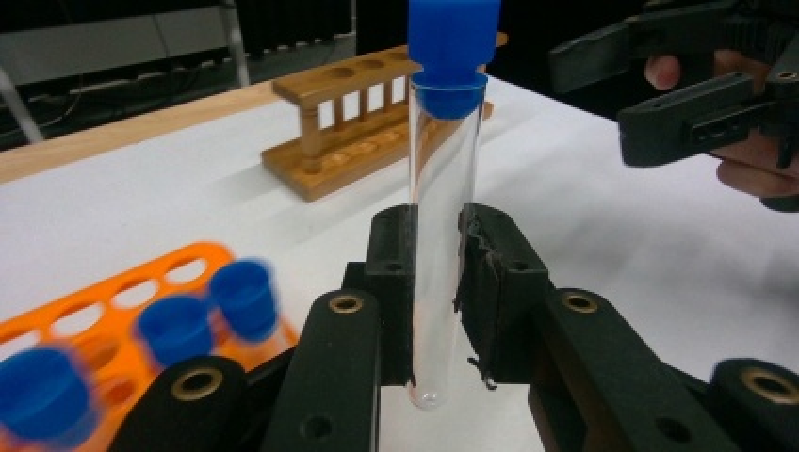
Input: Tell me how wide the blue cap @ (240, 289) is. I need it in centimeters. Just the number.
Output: 1.3
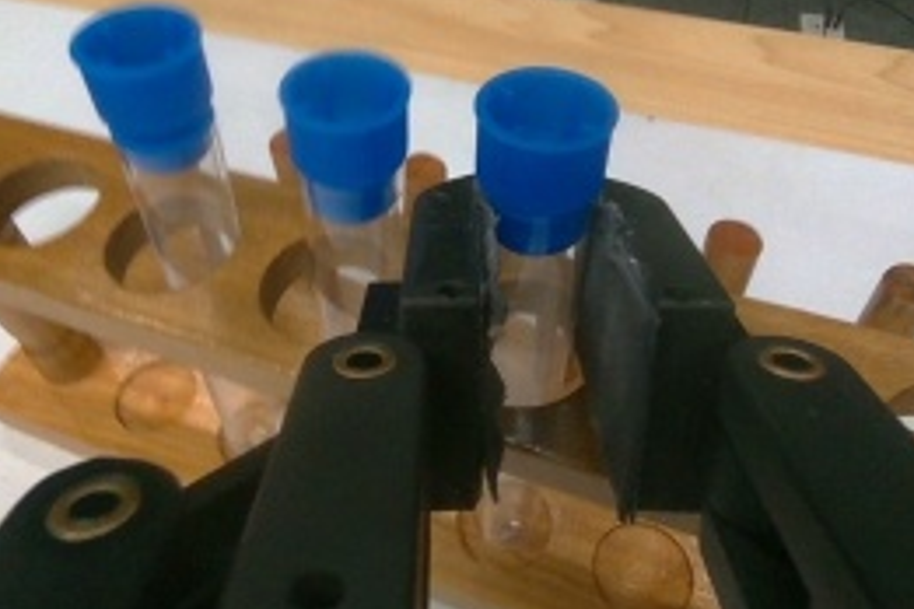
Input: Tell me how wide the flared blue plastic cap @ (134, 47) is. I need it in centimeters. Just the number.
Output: 1.4
